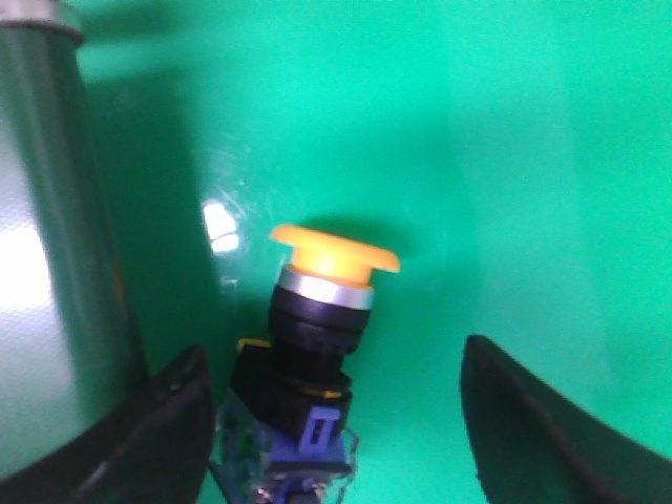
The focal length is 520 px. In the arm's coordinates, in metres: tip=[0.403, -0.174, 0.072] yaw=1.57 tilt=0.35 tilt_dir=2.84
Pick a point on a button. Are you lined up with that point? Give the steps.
Button: at (315, 315)
Going straight down, the gripper lands at: (336, 357)
Error right in the image ~ -0.005 m
Error up in the image ~ 0.011 m
Image right, in the arm's axes = (cos(yaw), sin(yaw)) = (cos(1.57), sin(1.57)) = (0.001, 1.000)
Image up, in the arm's axes = (-sin(yaw), cos(yaw)) = (-1.000, 0.001)
Move = error right * image right + error up * image up = -0.005 * (0.001, 1.000) + 0.011 * (-1.000, 0.001) = (-0.011, -0.005) m
Target = tip + move = (0.403, -0.174) + (-0.011, -0.005) = (0.392, -0.179) m
Distance to move = sqrt((-0.011)**2 + (-0.005)**2) = 0.012 m
Lined up (within 0.02 m)? 0.012 < 0.02, so yes
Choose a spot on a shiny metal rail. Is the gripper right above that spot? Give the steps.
Shiny metal rail: at (41, 263)
Going straight down, the gripper lands at: (336, 357)
Error right in the image ~ -0.059 m
Error up in the image ~ 0.029 m
Image right, in the arm's axes = (cos(yaw), sin(yaw)) = (cos(1.57), sin(1.57)) = (0.001, 1.000)
Image up, in the arm's axes = (-sin(yaw), cos(yaw)) = (-1.000, 0.001)
Move = error right * image right + error up * image up = -0.059 * (0.001, 1.000) + 0.029 * (-1.000, 0.001) = (-0.029, -0.059) m
Target = tip + move = (0.403, -0.174) + (-0.029, -0.059) = (0.374, -0.233) m
Distance to move = sqrt((-0.029)**2 + (-0.059)**2) = 0.066 m
Lined up (within 0.02 m)? 0.066 >= 0.02, so no
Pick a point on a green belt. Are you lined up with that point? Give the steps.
Green belt: at (526, 158)
Going straight down, the gripper lands at: (336, 357)
Error right in the image ~ 0.070 m
Error up in the image ~ 0.057 m
Image right, in the arm's axes = (cos(yaw), sin(yaw)) = (cos(1.57), sin(1.57)) = (0.001, 1.000)
Image up, in the arm's axes = (-sin(yaw), cos(yaw)) = (-1.000, 0.001)
Move = error right * image right + error up * image up = 0.070 * (0.001, 1.000) + 0.057 * (-1.000, 0.001) = (-0.057, 0.070) m
Target = tip + move = (0.403, -0.174) + (-0.057, 0.070) = (0.346, -0.104) m
Distance to move = sqrt((-0.057)**2 + 0.070**2) = 0.090 m
Lined up (within 0.02 m)? 0.090 >= 0.02, so no
